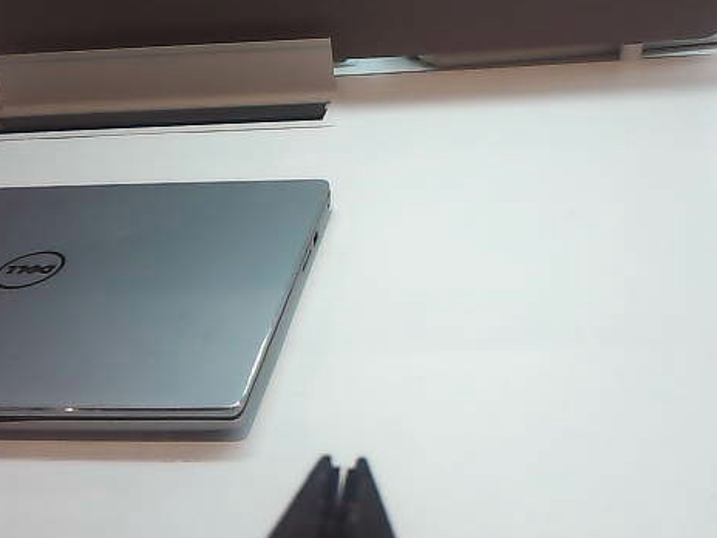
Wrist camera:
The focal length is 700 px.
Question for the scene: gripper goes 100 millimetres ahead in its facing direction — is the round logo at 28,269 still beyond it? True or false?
True
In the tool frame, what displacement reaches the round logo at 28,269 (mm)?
You'd move 224 millimetres left, 167 millimetres down and 274 millimetres forward.
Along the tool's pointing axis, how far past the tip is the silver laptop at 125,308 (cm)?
23.1 centimetres.
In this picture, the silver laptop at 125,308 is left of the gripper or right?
Left, no doubt.
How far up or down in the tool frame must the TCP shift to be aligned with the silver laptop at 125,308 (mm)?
Move 160 millimetres down.
